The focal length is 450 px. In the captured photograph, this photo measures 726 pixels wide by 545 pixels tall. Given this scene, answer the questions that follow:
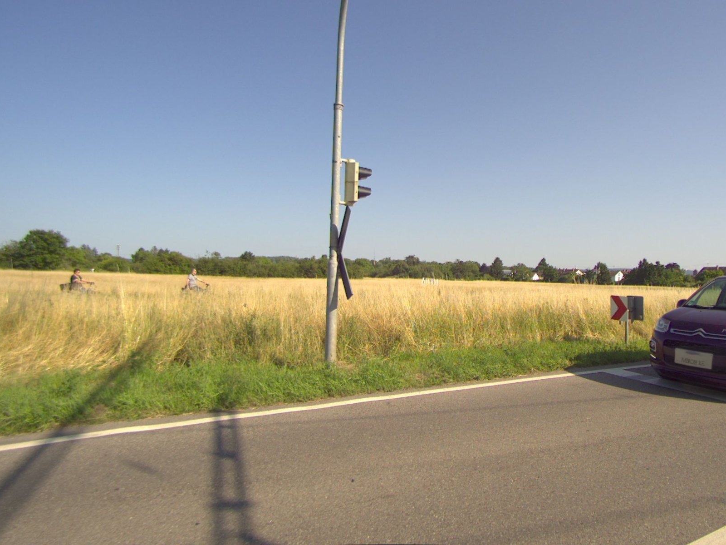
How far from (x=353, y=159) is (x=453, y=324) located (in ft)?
13.8

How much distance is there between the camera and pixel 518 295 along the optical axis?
10.8m

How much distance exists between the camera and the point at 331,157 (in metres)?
6.32

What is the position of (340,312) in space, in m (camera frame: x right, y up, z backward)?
(-0.39, -0.68, -8.11)

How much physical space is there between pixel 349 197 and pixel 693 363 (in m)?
5.43

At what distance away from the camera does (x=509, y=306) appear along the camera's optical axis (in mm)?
10152

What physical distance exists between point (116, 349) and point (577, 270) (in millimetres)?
9699

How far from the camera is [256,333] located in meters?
7.34

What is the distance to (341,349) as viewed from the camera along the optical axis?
24.7ft

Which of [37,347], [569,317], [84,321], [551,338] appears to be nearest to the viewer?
[37,347]

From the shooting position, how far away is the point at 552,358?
718cm

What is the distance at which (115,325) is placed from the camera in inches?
285

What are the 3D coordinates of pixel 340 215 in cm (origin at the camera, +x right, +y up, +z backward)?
(-29, 74, -614)

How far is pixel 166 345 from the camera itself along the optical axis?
6.67 meters

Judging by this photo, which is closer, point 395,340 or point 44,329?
point 44,329

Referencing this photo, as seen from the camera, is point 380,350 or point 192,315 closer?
point 380,350

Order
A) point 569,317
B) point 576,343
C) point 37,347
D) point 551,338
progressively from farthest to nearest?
point 569,317 → point 551,338 → point 576,343 → point 37,347

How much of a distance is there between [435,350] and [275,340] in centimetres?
266

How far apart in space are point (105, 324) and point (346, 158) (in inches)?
166

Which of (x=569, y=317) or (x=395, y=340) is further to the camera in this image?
(x=569, y=317)

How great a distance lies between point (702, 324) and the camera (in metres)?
6.10

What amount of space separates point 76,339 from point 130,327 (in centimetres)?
75

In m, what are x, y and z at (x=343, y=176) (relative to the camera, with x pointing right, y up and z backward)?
(-0.27, 1.31, -6.37)
